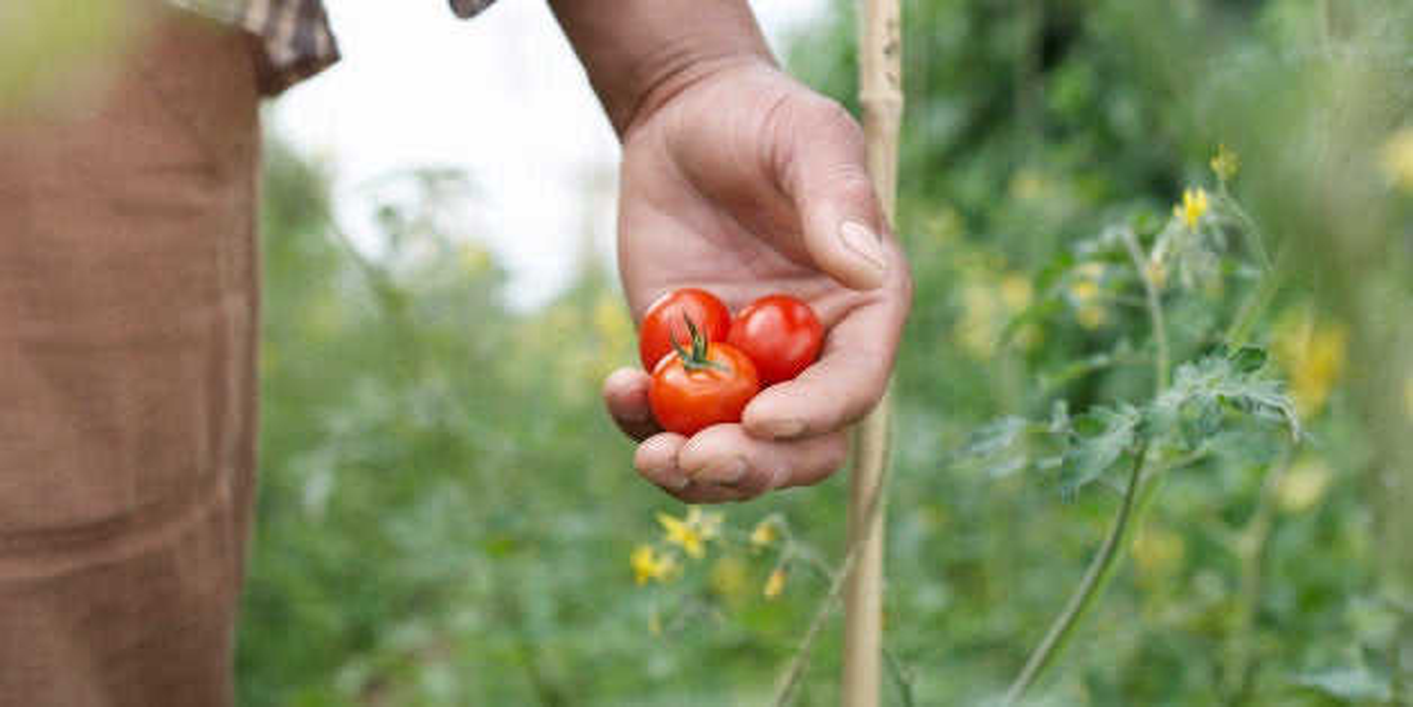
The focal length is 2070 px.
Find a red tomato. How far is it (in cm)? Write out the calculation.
Location: (703, 388)
Endpoints: (653, 406), (754, 368)
Apparent size = sqrt((754 - 653)**2 + (406 - 368)**2) = 108 px
Real size ~ 3.2 cm
Depth = focal length * real size / apparent size = 2070 * 3.2 / 108 = 61.3 cm
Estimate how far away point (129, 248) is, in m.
0.606
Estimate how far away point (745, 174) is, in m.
0.631
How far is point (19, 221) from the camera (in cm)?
57.8
